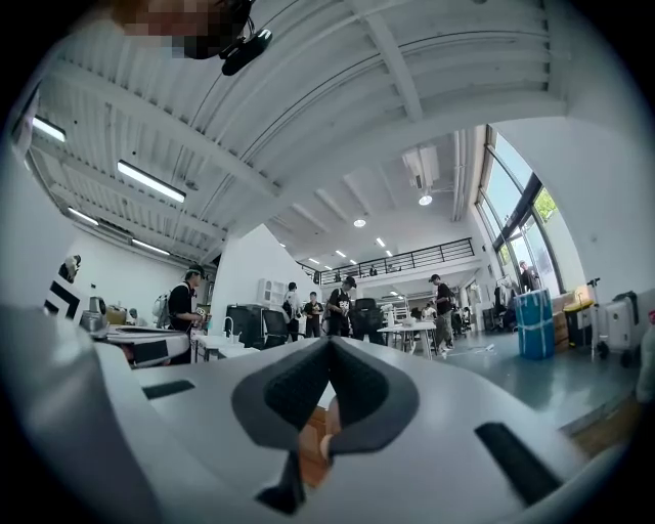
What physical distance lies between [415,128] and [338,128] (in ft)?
2.559

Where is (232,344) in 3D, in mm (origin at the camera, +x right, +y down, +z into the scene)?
(-1255, 1071, 1648)

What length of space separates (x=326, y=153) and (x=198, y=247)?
15.131ft

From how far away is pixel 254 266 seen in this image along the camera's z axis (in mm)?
3972

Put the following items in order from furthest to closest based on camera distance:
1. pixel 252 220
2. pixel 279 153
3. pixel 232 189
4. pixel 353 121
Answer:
pixel 252 220 → pixel 232 189 → pixel 279 153 → pixel 353 121

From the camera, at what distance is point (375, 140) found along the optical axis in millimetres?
1308

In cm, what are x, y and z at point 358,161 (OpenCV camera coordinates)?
(29.7, -106.4, 146.8)

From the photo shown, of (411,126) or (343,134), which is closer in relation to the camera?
(411,126)

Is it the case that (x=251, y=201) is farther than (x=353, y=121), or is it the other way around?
(x=251, y=201)

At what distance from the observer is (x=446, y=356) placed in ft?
7.728

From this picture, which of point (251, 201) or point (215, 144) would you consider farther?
point (251, 201)

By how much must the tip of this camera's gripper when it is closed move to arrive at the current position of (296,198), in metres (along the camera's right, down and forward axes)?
(-0.460, -0.906, 1.875)

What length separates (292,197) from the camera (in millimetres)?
1967

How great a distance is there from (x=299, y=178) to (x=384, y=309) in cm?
206.0

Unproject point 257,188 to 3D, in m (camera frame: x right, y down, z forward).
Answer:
(-0.998, -0.983, 1.879)

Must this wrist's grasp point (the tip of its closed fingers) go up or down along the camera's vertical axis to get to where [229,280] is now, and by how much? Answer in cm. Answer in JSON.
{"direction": "down", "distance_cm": 35.3}

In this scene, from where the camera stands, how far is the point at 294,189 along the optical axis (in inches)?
74.65

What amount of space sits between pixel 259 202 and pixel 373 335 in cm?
272.7

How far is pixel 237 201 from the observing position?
91.00 inches

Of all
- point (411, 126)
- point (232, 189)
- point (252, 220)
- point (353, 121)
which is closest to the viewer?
point (411, 126)

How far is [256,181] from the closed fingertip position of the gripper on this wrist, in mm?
2243

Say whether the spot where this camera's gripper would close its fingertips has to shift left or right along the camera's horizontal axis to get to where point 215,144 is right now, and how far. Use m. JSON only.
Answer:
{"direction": "left", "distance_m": 1.348}

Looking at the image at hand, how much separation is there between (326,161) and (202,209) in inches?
100.34

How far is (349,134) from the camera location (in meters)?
1.413

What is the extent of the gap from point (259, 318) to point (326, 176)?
2.509 metres

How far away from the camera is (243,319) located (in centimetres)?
229.9

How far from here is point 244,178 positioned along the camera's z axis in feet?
5.522
